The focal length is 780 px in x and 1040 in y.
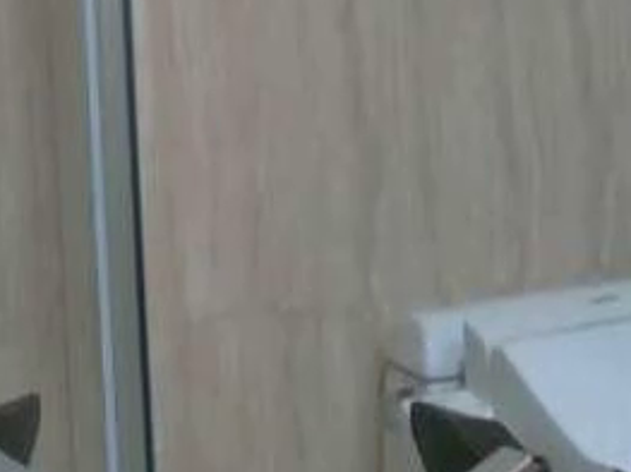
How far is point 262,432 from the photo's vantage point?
1175 mm

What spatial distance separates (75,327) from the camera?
1.052 metres

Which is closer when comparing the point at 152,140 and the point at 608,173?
the point at 152,140

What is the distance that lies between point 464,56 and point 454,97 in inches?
2.12

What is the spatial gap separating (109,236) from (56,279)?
40.3 centimetres

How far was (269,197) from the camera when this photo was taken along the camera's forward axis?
118.6 centimetres

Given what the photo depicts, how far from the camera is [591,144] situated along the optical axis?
4.518 feet

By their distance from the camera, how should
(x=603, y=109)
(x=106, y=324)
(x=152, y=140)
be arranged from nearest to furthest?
(x=106, y=324) < (x=152, y=140) < (x=603, y=109)

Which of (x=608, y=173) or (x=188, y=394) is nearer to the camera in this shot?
(x=188, y=394)

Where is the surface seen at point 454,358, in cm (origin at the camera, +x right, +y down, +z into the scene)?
(17.6, 11.5, 105.4)

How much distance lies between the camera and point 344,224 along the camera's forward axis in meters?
1.226

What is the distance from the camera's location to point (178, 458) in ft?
3.712

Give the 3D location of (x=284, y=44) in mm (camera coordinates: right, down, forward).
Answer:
(-46, -224, 1198)

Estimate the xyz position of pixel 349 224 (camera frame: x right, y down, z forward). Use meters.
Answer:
(0.051, -0.017, 1.229)

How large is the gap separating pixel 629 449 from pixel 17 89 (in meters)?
0.818

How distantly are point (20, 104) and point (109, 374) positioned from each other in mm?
486

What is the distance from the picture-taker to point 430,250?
127.4 centimetres

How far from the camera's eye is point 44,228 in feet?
3.497

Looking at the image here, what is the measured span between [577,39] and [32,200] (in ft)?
2.996

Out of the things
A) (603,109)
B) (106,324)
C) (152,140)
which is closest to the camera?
(106,324)

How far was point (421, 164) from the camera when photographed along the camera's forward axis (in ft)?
4.174

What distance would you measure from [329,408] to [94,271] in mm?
580
